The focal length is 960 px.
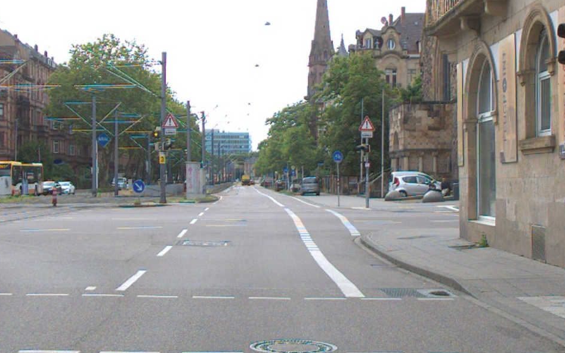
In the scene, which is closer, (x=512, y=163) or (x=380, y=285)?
(x=380, y=285)

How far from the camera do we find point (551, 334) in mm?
9458

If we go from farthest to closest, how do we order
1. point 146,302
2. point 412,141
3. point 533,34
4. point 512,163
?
point 412,141
point 512,163
point 533,34
point 146,302

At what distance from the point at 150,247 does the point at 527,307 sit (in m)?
11.4

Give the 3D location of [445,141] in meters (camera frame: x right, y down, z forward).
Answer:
(12.19, -2.50, 72.41)

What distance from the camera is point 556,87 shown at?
1520 cm

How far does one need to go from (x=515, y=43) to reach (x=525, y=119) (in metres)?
1.45

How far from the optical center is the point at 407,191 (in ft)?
211

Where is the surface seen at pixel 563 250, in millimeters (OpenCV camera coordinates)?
(4344, 1082, 14970)

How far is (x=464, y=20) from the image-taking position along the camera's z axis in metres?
19.9

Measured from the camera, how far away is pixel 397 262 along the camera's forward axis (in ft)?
61.2

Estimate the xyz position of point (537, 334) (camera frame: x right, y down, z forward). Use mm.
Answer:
(2448, 1441, 9300)

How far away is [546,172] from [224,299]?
6.53 metres

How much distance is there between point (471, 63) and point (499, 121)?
7.92ft

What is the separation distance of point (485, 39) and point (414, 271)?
547 centimetres

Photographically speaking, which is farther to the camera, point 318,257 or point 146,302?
point 318,257

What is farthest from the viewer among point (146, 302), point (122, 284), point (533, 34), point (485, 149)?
point (485, 149)

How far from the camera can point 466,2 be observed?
19043 mm

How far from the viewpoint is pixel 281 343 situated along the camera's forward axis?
8.67m

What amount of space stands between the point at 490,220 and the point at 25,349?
13465mm

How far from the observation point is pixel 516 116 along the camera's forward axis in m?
17.4

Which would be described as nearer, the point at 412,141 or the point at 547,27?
the point at 547,27

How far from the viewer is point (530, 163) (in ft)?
54.6
